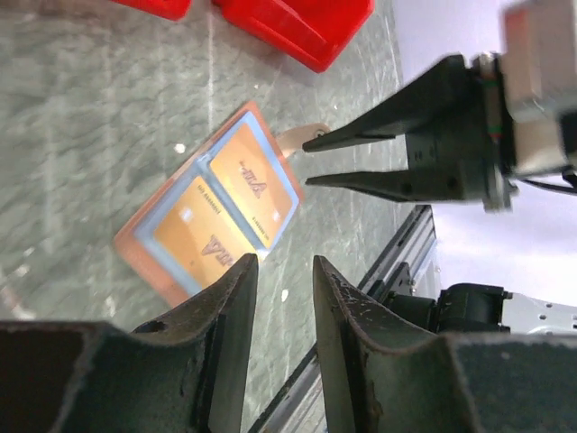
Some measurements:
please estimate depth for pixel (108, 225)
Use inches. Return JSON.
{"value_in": 7.6}
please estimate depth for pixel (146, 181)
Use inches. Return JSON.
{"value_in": 8.3}
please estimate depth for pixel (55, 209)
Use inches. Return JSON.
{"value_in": 6.8}
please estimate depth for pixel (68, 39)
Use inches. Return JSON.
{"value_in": 7.0}
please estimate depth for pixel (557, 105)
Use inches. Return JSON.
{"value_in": 4.7}
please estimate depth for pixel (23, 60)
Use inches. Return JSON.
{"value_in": 6.4}
